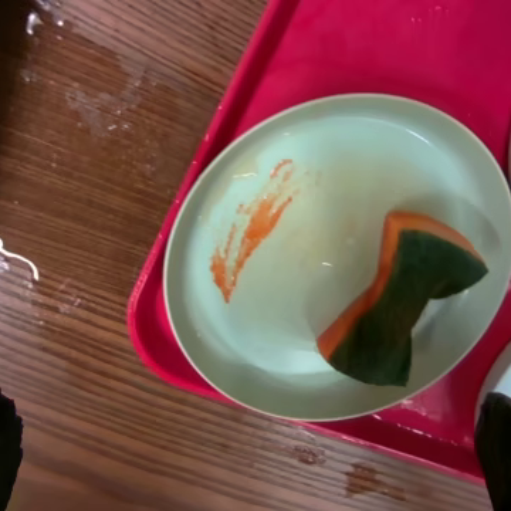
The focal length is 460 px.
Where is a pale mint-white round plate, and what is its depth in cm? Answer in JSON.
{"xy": [355, 156], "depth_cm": 23.1}
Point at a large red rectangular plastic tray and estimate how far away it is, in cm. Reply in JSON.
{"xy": [440, 51], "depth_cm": 21.6}
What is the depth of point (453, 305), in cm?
27.0
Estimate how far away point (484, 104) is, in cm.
22.8
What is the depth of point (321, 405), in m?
0.28
